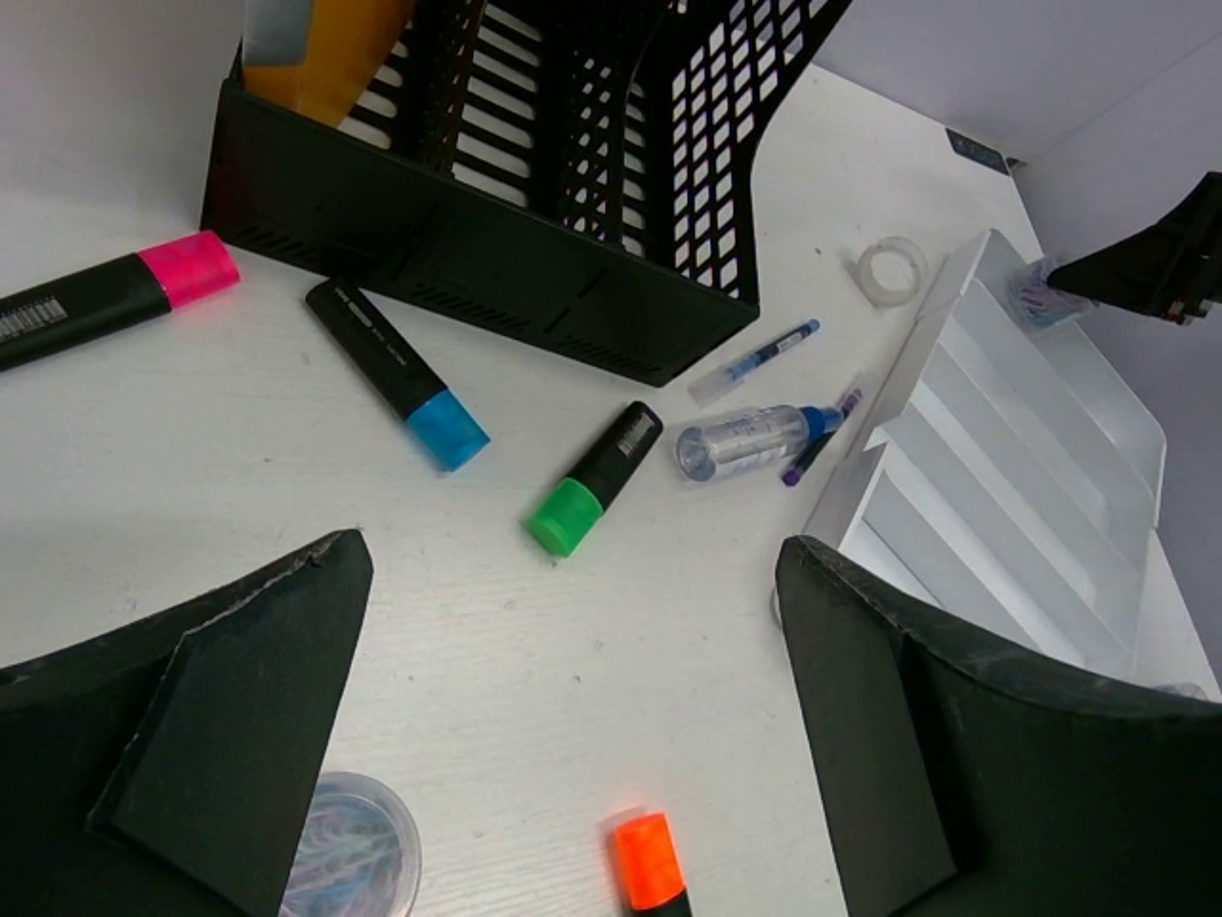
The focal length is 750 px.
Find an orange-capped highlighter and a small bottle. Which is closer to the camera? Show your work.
Orange-capped highlighter: at (652, 874), depth ≈ 32.3 cm
Small bottle: at (757, 438), depth ≈ 43.3 cm
Depths: 32.3 < 43.3
Answer: orange-capped highlighter
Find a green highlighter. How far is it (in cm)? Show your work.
Position in the image: (587, 491)
Endpoints: (578, 463), (616, 495)
Apparent span = √((616 − 578)² + (495 − 463)²) = 50 px
Actual span ≈ 2.5 cm
Depth = focal length × actual span ÷ apparent span = 750 × 2.5 ÷ 50 = 37.5 cm
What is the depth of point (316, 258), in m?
0.344
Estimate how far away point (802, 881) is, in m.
0.379
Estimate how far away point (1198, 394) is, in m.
0.747
